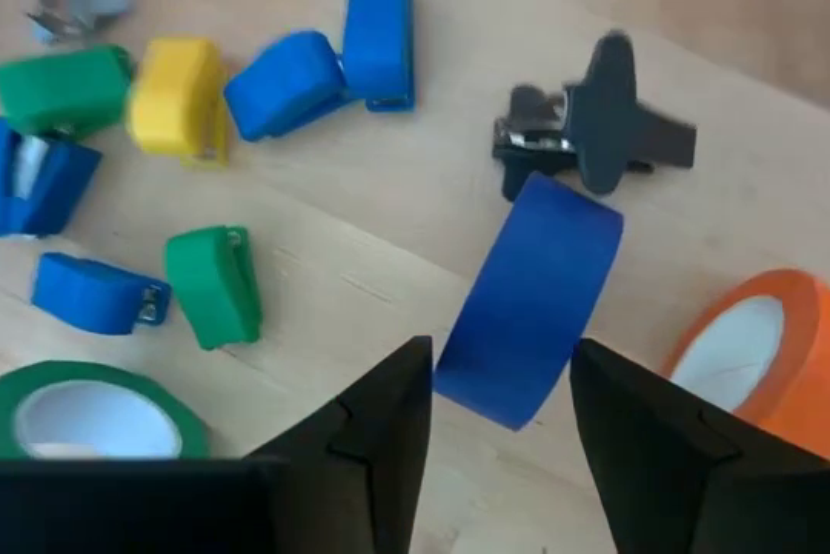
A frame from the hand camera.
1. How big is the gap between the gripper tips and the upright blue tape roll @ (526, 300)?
Around 18 millimeters
